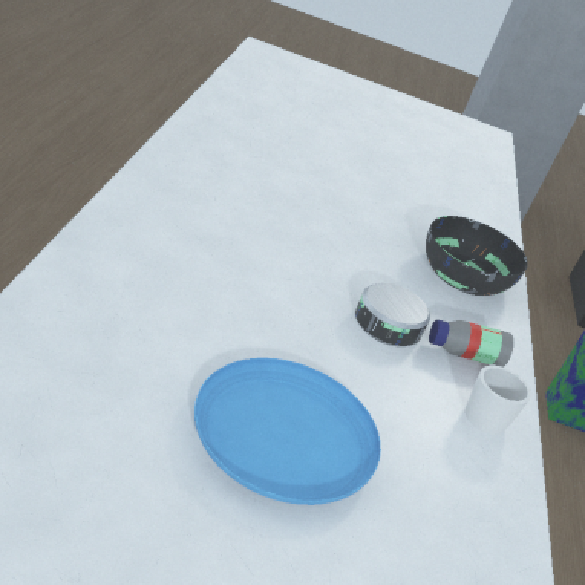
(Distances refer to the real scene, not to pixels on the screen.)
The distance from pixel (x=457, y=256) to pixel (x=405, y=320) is 27.0 centimeters.
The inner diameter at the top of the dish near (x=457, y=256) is 14.0 centimeters.
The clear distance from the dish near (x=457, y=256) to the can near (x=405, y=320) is 9.8 centimeters.
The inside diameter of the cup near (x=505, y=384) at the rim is 5.0 centimeters.
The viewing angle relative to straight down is 57 degrees.
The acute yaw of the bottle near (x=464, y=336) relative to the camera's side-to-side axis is 2 degrees.
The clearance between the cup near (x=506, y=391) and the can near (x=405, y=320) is 9.4 centimeters.
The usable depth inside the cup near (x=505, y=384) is 4.8 centimeters.
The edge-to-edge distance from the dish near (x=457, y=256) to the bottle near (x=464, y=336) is 9.8 centimeters.
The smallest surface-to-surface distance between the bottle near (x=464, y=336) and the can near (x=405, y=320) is 0.6 centimeters.
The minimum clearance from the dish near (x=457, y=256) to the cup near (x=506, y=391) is 19.6 centimeters.
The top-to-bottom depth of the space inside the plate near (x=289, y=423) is 1.6 centimeters.
